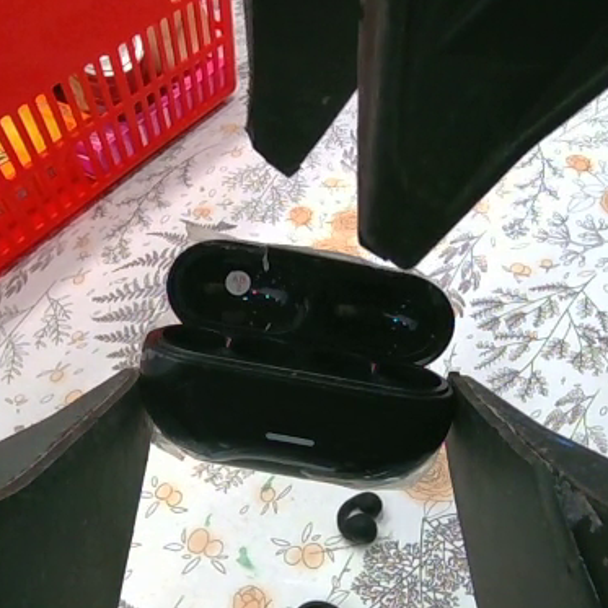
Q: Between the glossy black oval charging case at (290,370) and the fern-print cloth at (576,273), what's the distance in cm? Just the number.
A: 35.0
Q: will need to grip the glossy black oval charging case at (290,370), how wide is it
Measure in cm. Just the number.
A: 6.5
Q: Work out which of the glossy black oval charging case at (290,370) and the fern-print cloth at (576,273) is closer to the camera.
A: glossy black oval charging case
